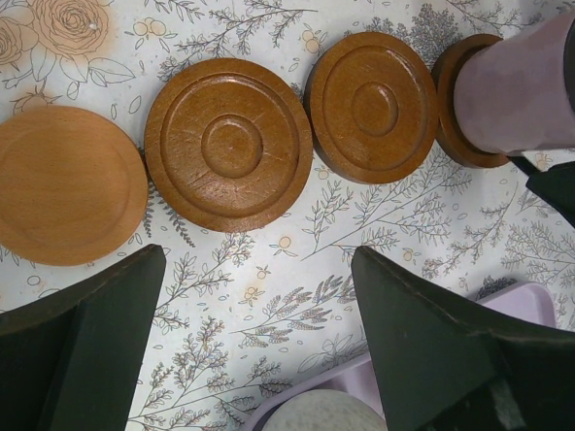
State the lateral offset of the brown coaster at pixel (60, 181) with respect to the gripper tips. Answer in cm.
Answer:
11.1 cm left
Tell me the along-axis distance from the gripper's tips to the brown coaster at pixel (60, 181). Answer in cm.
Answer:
6.4 cm
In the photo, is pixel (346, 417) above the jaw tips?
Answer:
no
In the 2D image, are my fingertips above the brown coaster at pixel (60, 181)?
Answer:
no
